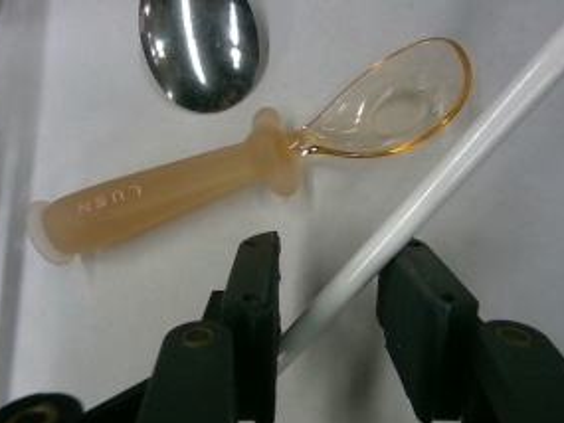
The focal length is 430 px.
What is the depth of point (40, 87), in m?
0.15
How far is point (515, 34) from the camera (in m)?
0.12
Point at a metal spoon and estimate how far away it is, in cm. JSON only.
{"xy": [200, 42], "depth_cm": 13.4}
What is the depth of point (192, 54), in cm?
13.4
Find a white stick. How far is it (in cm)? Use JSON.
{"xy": [491, 135], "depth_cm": 7.7}
